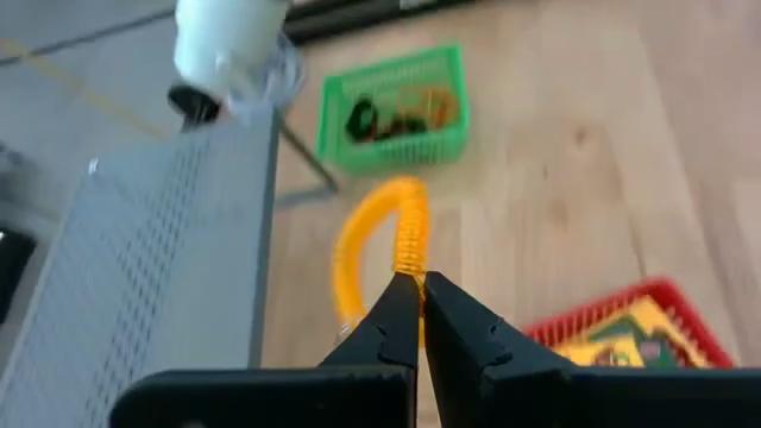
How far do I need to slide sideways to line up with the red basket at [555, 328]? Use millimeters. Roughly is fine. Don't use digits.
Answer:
One hundred five millimetres to the right
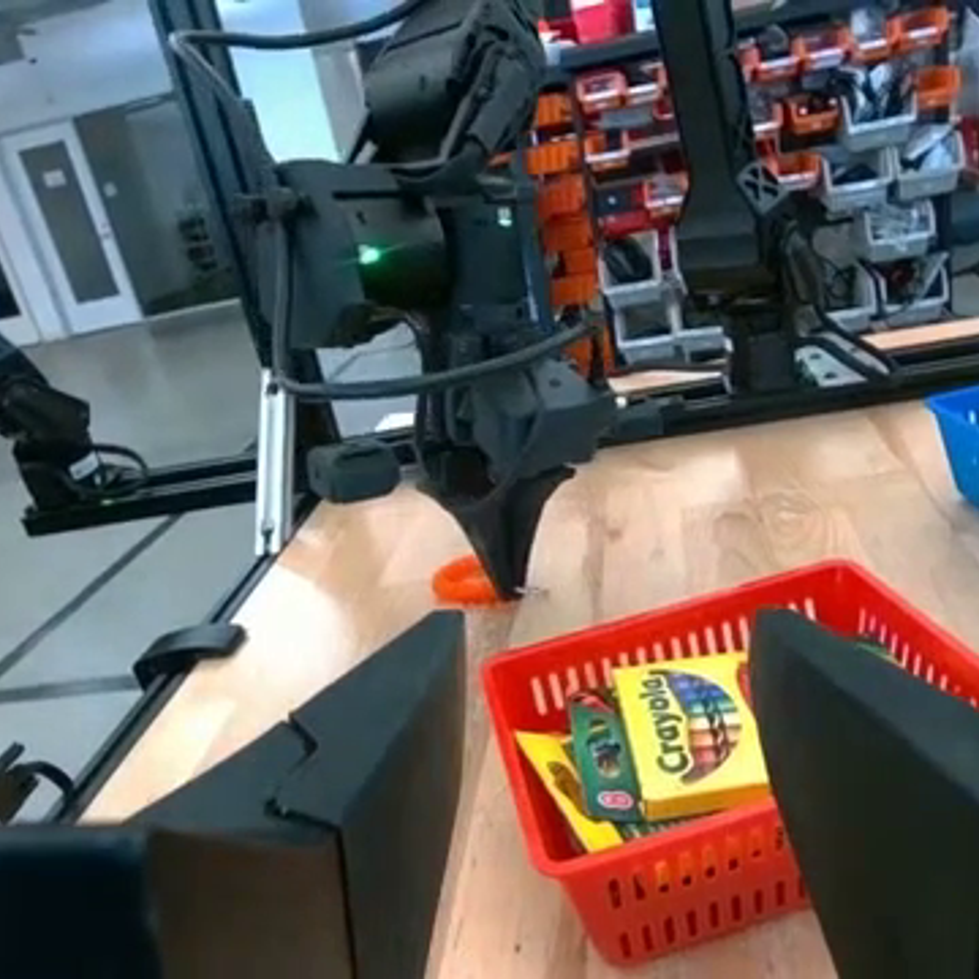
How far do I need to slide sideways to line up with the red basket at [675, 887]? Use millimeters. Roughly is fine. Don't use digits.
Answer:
Thirty-three millimetres to the right
